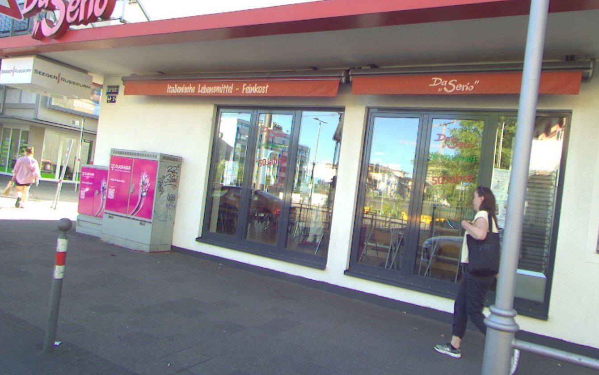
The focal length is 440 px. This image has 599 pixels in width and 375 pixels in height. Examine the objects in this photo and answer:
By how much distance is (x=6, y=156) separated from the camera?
27049 millimetres

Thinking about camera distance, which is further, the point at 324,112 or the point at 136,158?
the point at 136,158

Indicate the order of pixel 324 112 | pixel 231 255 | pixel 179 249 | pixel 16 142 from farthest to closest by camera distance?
pixel 16 142, pixel 179 249, pixel 231 255, pixel 324 112

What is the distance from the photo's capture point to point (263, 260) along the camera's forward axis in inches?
285

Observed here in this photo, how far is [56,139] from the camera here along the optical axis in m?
30.1

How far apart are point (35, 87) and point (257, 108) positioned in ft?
15.8

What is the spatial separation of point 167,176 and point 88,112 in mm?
22166

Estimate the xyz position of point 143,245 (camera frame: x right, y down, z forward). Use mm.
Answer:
(-2766, 1003, 8038)

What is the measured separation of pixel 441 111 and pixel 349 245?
2.23 meters

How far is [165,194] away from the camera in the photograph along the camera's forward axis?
26.8 ft

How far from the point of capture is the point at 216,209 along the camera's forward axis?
8.32 metres

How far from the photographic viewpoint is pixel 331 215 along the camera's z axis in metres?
8.03

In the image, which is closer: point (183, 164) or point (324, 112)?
point (324, 112)

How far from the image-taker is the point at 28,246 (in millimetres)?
7585

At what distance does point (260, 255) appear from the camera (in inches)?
282

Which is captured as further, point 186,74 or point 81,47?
point 186,74

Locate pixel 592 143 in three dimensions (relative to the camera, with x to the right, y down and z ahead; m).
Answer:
(3.37, -0.48, 4.87)

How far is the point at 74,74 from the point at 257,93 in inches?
189

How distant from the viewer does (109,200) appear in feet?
28.3

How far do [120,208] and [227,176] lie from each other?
2.20m

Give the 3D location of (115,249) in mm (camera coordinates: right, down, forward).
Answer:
(-3302, 1081, 8144)

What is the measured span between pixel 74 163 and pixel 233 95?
23.6m

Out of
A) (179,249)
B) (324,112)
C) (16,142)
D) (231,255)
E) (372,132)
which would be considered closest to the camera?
(372,132)
